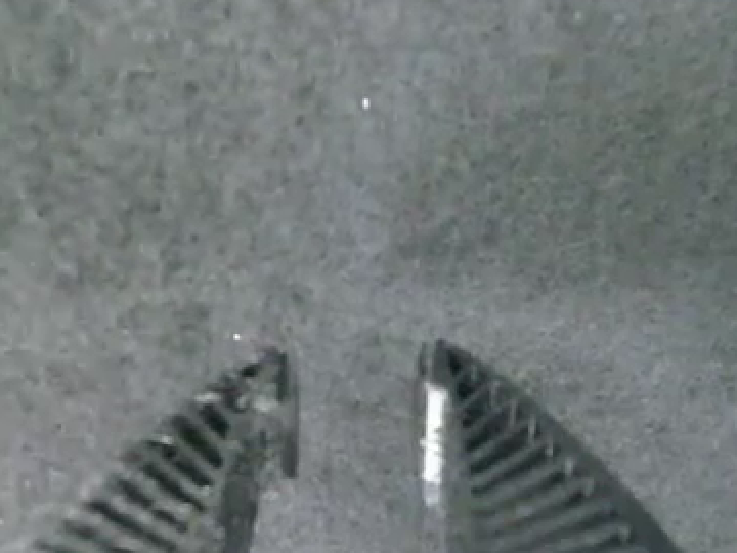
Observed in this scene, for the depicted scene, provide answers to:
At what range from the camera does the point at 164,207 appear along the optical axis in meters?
0.135

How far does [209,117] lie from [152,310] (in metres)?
0.033

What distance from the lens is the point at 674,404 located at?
0.477ft

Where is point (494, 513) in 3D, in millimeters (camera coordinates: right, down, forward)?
(14, 26, 101)

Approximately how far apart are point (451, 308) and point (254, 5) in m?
0.052

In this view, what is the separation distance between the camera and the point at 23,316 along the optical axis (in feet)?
0.478

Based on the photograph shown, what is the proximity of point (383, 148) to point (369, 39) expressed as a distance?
1.5cm

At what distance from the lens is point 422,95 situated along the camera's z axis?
0.408 feet

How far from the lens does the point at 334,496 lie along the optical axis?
15.9 cm

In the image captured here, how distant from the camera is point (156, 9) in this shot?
121 millimetres

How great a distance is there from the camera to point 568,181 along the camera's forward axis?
129mm

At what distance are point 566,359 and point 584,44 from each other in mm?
49

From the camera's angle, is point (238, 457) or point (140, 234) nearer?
point (238, 457)

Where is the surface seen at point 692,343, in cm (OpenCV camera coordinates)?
(5.0, 1.0, 14.0)

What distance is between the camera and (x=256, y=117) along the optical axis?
12.7 centimetres

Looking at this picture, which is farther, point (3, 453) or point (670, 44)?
point (3, 453)

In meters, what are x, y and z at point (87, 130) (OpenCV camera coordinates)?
(-0.039, -0.020, 0.130)

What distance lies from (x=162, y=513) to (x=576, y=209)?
69mm

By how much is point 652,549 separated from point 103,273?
0.088 m

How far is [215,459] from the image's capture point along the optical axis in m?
0.111
